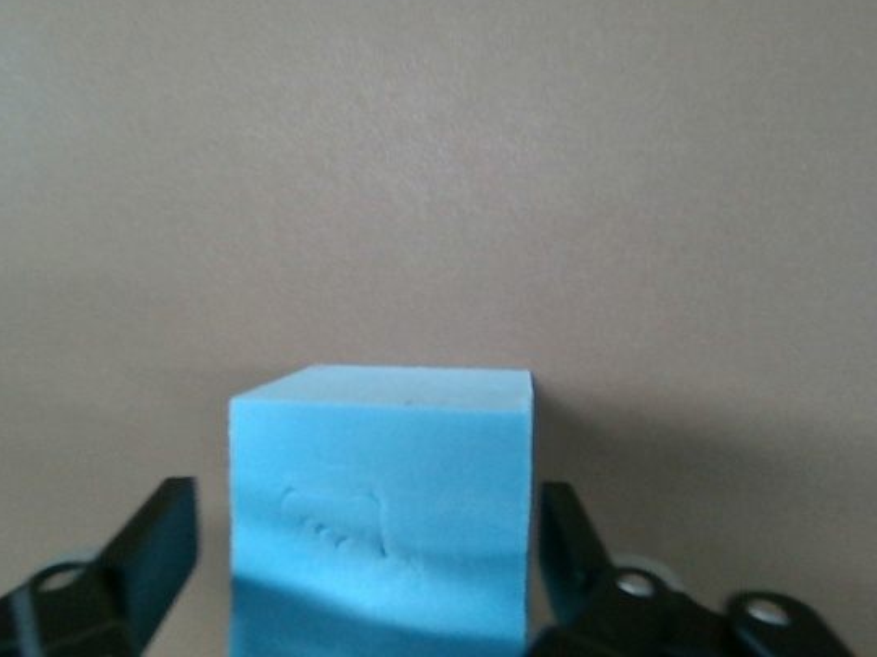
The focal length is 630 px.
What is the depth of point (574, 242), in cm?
16.9
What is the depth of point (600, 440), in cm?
16.6
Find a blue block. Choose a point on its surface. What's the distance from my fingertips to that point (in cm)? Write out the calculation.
Where the fingertips would meet: at (373, 498), depth ≈ 16.4 cm
Blue block: at (379, 502), depth ≈ 12.1 cm
Forward = object depth - fingertip depth = 12.1 - 16.4 = -4.3 cm
Right of the fingertips ≈ 0.4 cm
Down from the fingertips ≈ -1.5 cm
Straight-line distance = sqrt(forward^2 + right^2 + down^2) = sqrt((-4.3)^2 + 0.4^2 + (-1.5)^2) = 4.6 cm
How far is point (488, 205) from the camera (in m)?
0.172
